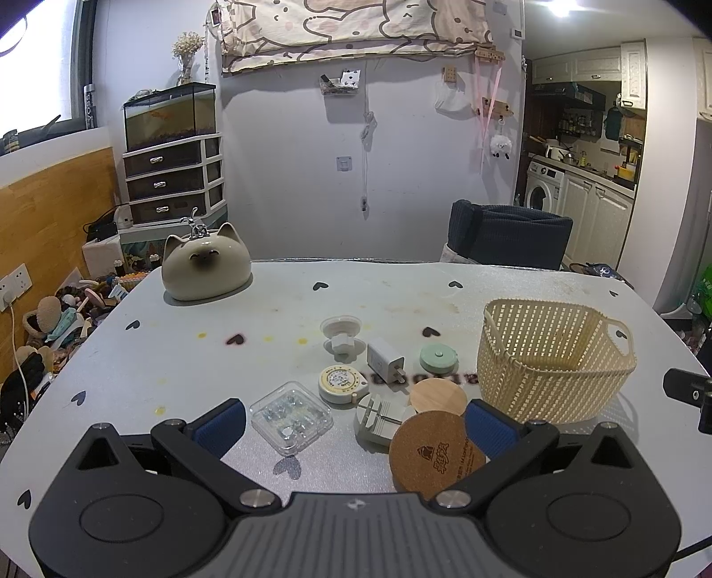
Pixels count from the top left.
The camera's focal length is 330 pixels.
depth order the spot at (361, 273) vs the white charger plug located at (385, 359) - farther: The spot at (361, 273).
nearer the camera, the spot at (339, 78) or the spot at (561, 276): The spot at (561, 276).
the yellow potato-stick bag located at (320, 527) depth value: Yellow potato-stick bag not visible.
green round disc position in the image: (438, 358)
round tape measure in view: Yep.
